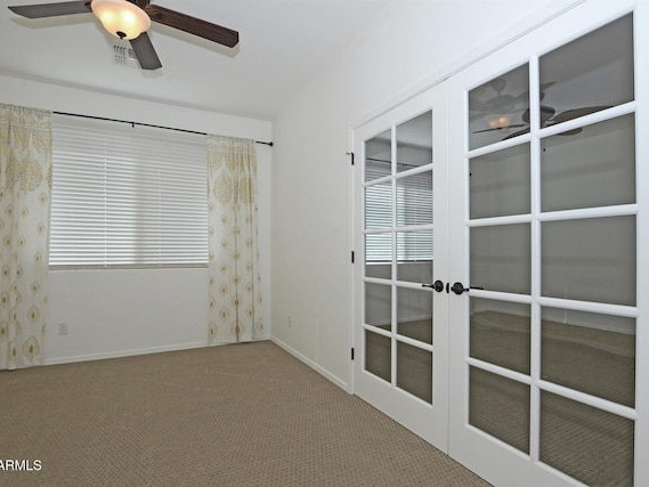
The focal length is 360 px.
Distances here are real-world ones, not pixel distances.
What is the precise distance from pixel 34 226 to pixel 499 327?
4149mm

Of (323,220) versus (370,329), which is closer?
(370,329)

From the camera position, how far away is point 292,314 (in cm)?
402

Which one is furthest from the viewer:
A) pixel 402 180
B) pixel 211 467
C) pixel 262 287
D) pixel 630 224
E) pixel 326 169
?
pixel 262 287

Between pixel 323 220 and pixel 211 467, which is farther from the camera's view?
pixel 323 220

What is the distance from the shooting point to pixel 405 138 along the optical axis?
2.38 m

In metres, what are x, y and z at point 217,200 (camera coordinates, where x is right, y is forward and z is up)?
(-1.29, 4.33, 0.52)

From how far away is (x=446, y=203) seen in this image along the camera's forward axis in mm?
2036

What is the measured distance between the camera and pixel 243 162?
14.6 ft

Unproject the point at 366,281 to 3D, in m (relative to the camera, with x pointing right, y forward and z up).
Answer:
(0.32, 2.74, -0.29)

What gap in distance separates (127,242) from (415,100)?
3.37 m

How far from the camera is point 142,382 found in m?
3.13

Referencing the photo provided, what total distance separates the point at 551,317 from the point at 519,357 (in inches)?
10.3

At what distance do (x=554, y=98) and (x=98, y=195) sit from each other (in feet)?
13.5

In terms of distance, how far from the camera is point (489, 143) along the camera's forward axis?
1.84 metres

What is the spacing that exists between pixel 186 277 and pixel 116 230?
892 millimetres

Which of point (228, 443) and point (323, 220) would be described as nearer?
point (228, 443)

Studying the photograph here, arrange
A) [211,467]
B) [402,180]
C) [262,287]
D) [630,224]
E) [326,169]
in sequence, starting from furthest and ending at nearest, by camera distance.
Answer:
[262,287], [326,169], [402,180], [211,467], [630,224]

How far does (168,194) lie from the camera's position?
4.17 metres

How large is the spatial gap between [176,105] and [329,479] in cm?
406

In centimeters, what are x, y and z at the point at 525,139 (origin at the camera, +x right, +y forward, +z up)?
(92, 165, 48)

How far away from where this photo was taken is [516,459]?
166 centimetres

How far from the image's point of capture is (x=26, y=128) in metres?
3.53
